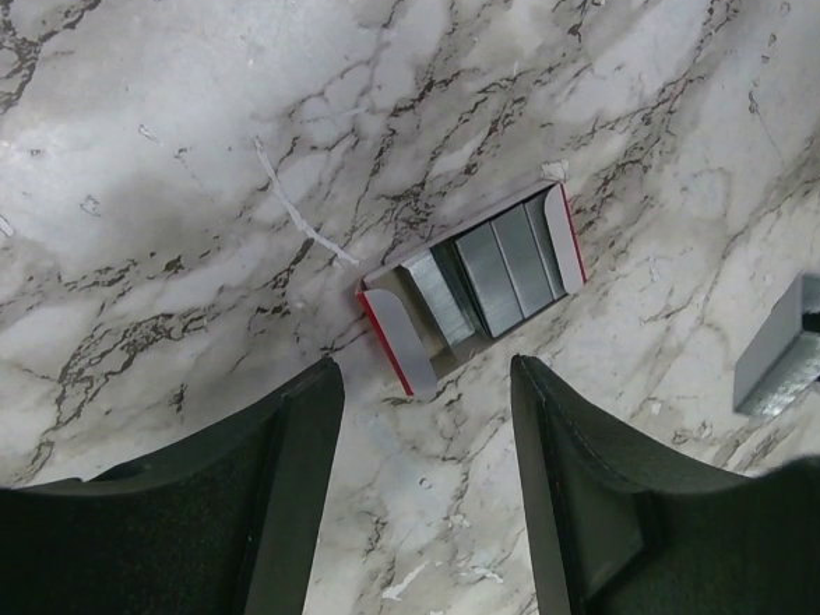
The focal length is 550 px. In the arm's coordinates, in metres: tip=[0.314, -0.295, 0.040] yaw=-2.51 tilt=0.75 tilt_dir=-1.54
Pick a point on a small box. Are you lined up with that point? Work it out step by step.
Small box: at (442, 302)
Where the gripper would land if lowered straight down: (410, 355)
Offset right in the picture: about 0.012 m
Offset up in the picture: about 0.013 m
Picture right, in the arm's axes = (cos(yaw), sin(yaw)) = (cos(-2.51), sin(-2.51)) = (-0.807, -0.590)
Picture up, in the arm's axes = (-sin(yaw), cos(yaw)) = (0.590, -0.807)
Move = offset right * picture right + offset up * picture up = 0.012 * (-0.807, -0.590) + 0.013 * (0.590, -0.807) = (-0.002, -0.018) m
Target = tip + move = (0.314, -0.295) + (-0.002, -0.018) = (0.312, -0.313) m
Length of the move = sqrt((-0.002)^2 + (-0.018)^2) = 0.018 m
Lined up (within 0.02 m)? 0.018 < 0.02, so yes
